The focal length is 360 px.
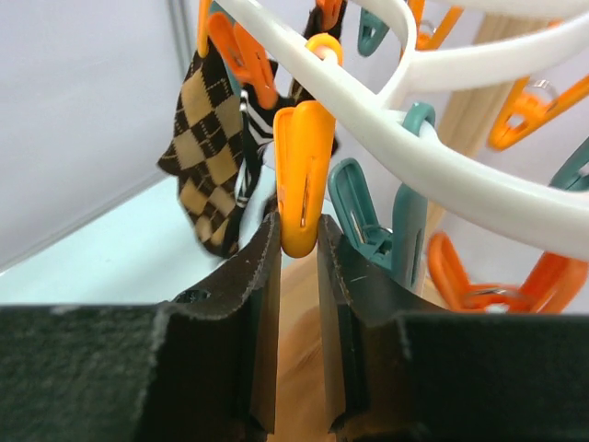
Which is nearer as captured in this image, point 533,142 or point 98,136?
point 533,142

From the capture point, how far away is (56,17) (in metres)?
0.56

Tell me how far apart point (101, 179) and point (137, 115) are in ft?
0.51

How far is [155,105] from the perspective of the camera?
76.1cm

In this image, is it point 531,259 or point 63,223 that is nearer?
point 531,259

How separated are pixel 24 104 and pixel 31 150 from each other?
0.259 feet

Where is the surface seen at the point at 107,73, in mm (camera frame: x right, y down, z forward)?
(-359, -300, 654)

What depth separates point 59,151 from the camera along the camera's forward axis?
2.107 feet

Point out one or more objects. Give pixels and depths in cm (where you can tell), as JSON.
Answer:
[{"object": "upright peg", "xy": [300, 166], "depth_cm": 13.1}, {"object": "hanger", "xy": [442, 161]}]

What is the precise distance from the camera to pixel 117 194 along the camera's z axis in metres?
0.77

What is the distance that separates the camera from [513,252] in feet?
1.67

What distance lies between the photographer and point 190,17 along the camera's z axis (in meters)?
0.71

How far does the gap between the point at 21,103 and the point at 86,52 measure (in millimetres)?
142

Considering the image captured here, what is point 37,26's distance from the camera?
0.54 meters

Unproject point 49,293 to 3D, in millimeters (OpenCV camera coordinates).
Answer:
(-437, 111, 613)

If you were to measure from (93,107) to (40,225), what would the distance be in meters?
0.25

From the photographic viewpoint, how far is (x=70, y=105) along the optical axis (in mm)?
626
